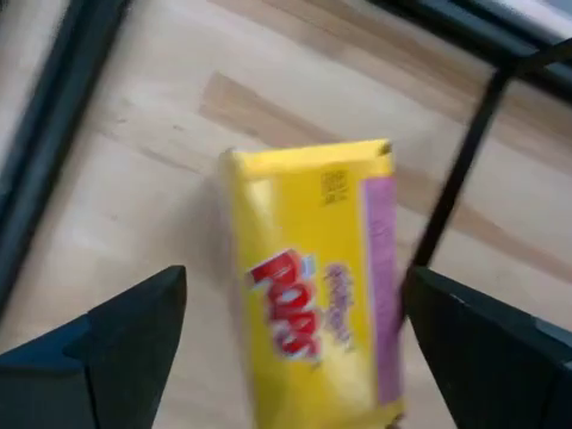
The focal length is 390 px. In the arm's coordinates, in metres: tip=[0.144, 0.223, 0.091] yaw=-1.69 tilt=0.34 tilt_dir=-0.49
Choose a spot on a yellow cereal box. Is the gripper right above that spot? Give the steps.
Yellow cereal box: pixel (312, 198)
Where the gripper would land: (301, 285)
Gap right in the image: about -0.002 m
Gap up in the image: about 0.024 m
Image right, in the arm's axes = (cos(yaw), sin(yaw)) = (cos(-1.69), sin(-1.69)) = (-0.119, -0.993)
Image up, in the arm's axes = (-sin(yaw), cos(yaw)) = (0.993, -0.119)
Move = gap right * image right + gap up * image up = -0.002 * (-0.119, -0.993) + 0.024 * (0.993, -0.119) = (0.024, -0.001) m
Goal = tip + move = (0.144, 0.223) + (0.024, -0.001) = (0.168, 0.222) m
Distance to move = sqrt(0.024^2 + (-0.001)^2) = 0.024 m
Lined up (within 0.02 m)? 0.024 >= 0.02, so no
